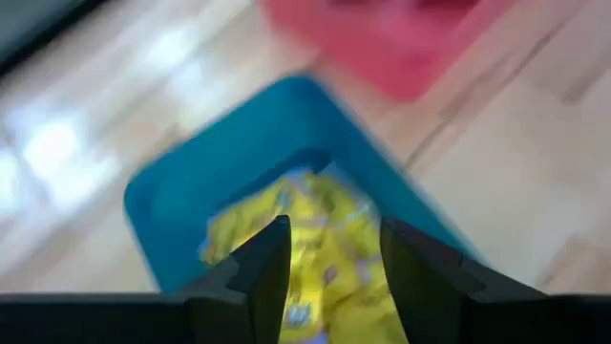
Operator: Using the blue bin at pixel (287, 132) as the origin, is the pink bin at pixel (399, 39) up or down along the image's vertical axis?
Robot: up
Operator: Judging by the photo, is the pink bin at pixel (399, 39) more to the left or more to the right than the blue bin at pixel (287, 132)?
Robot: right
Operator: Would moving the gripper ahead by 39 centimeters carry its fingertips past the pink bin at pixel (399, 39)?
Robot: yes
